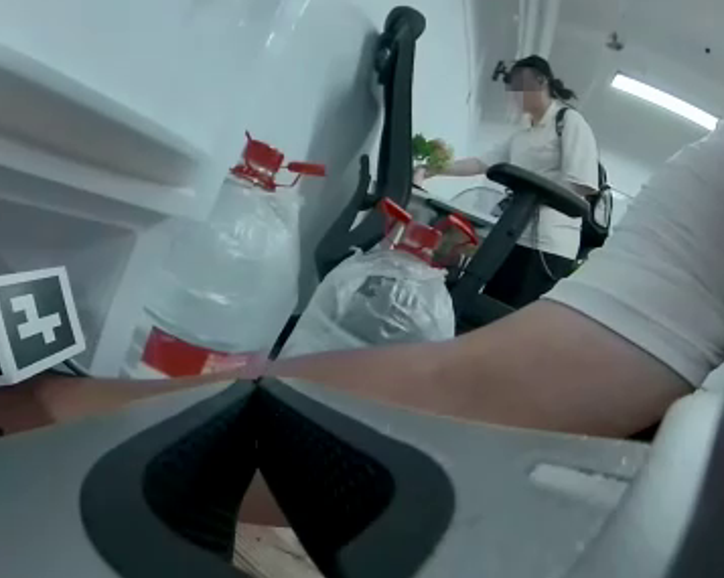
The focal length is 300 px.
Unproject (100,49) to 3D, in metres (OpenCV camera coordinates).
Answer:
(-0.152, -0.145, 0.102)

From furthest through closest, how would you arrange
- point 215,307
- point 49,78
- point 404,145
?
1. point 404,145
2. point 215,307
3. point 49,78

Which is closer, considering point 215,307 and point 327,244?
point 215,307

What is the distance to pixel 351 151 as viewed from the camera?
100.3 cm

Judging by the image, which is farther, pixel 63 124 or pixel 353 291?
pixel 353 291

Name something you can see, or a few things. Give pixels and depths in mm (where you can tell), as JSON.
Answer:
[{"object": "office chair", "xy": [392, 140], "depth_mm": 718}, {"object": "person", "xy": [534, 140]}]

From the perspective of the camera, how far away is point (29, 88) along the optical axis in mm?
57

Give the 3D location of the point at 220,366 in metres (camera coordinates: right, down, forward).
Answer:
(-0.173, 0.105, 0.364)

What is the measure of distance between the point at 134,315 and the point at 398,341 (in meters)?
0.354

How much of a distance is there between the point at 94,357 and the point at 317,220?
846 mm

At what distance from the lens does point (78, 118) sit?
0.085 meters

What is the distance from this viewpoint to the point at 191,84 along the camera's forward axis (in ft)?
0.560

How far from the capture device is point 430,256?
54.6cm

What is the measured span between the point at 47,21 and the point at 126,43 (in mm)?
55

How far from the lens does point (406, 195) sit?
28.27 inches

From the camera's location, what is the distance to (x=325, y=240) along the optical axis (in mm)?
833

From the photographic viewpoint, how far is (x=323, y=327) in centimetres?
49.7

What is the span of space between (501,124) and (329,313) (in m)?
4.288
